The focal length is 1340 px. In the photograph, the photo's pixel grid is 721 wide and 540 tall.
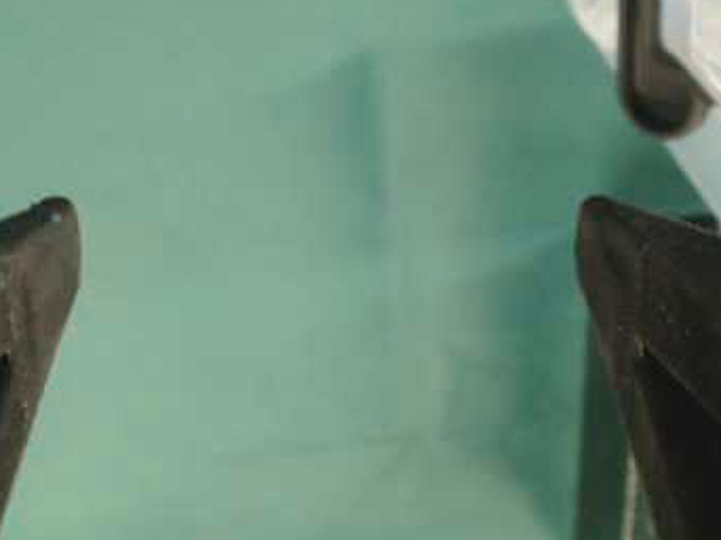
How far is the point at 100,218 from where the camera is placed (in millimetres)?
402

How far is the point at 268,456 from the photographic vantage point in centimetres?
45.7

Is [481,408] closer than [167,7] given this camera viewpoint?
No

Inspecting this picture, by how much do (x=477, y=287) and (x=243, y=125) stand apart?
3.79 inches

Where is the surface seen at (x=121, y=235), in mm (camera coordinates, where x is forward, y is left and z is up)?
(406, 73, 10)

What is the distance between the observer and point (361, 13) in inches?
15.00

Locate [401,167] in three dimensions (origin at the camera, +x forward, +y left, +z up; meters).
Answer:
(0.408, -0.013, 0.031)

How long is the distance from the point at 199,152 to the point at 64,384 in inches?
3.64

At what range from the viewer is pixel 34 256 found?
14.6cm

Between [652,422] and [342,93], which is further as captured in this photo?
[342,93]

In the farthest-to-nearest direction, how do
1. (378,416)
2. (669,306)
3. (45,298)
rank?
(378,416), (45,298), (669,306)

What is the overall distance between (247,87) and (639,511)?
0.563 ft

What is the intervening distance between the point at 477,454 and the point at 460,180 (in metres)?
0.107

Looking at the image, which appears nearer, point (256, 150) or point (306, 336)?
point (256, 150)

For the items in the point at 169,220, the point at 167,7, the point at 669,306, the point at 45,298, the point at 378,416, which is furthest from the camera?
the point at 378,416

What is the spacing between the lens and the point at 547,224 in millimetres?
427

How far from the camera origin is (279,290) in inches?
16.68

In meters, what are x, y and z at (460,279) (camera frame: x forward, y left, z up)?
(0.432, -0.032, -0.003)

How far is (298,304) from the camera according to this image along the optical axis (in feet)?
1.403

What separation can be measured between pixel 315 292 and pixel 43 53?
0.376 feet

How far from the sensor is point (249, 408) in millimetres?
446

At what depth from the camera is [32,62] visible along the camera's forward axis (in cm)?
37.4
